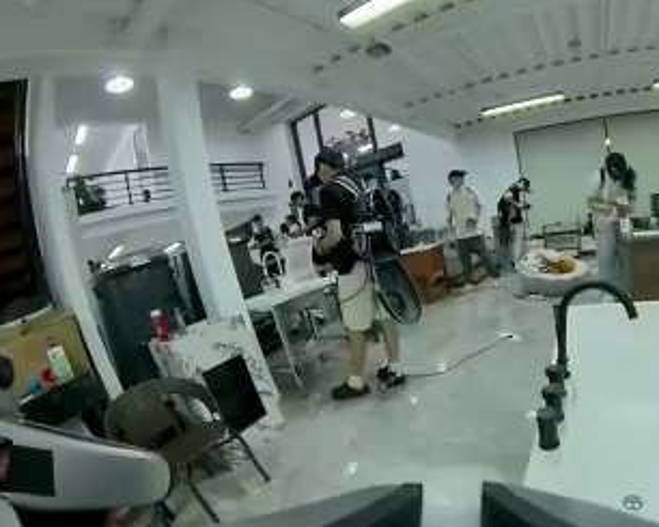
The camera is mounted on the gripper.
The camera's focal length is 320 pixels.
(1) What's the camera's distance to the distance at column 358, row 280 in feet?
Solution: around 6.7 feet
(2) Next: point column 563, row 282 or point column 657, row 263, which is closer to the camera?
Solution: point column 657, row 263
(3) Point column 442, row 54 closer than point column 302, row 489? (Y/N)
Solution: N
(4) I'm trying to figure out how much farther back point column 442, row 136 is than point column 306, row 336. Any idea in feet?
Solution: around 8.3 feet
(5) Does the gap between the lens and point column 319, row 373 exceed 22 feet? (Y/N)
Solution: N
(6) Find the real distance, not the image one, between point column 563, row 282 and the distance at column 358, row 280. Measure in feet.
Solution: around 7.9 feet
